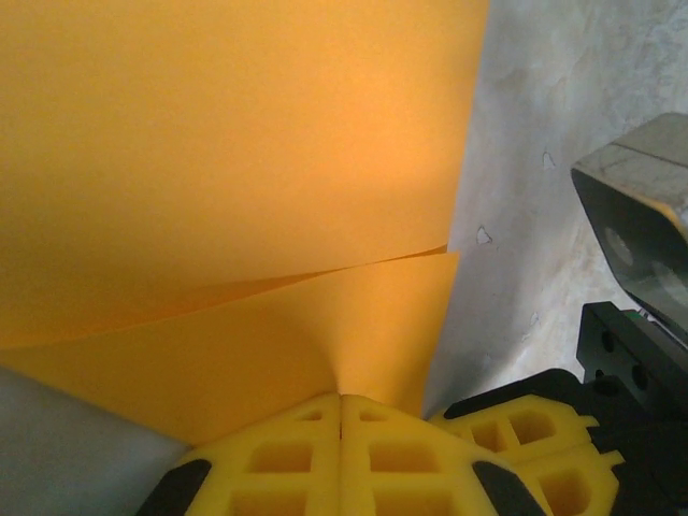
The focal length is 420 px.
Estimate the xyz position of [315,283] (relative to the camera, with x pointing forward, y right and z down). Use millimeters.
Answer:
(82, -4, 4)

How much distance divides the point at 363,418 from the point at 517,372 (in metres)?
0.14

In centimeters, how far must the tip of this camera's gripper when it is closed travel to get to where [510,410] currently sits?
5.5

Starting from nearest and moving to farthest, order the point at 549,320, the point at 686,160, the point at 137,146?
the point at 137,146, the point at 686,160, the point at 549,320

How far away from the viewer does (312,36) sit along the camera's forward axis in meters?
0.07

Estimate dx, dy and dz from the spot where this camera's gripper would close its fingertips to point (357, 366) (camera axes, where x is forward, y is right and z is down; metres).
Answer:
(0.004, 0.004, -0.010)

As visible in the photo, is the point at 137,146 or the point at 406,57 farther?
the point at 406,57

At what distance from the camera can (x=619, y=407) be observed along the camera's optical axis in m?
0.11

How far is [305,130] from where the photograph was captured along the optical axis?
0.07 metres

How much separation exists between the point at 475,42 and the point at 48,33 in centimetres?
9.3

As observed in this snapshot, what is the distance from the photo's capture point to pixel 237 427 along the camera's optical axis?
0.08 meters

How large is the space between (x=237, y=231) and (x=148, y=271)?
0.048ft

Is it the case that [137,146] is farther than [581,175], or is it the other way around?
[581,175]

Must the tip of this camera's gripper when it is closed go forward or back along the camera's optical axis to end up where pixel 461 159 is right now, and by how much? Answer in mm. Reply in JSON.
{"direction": "forward", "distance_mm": 17}

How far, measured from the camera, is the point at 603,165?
0.09 m

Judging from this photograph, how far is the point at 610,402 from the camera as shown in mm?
110

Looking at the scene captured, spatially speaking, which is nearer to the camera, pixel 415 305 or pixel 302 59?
pixel 302 59

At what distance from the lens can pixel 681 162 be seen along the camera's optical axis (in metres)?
0.07

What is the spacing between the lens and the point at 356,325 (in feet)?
0.31

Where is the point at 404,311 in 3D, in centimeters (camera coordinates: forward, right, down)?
(10.6, 1.7, 1.2)

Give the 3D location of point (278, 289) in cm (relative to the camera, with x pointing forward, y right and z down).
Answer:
(7.5, -1.0, 0.5)

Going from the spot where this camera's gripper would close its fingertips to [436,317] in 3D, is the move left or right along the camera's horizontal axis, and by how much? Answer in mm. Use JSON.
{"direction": "right", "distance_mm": 28}

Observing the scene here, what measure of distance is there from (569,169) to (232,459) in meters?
0.18

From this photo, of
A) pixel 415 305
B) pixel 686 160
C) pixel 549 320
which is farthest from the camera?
pixel 549 320

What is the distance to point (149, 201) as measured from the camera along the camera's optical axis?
0.06m

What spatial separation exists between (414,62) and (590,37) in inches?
4.69

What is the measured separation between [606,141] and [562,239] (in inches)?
2.50
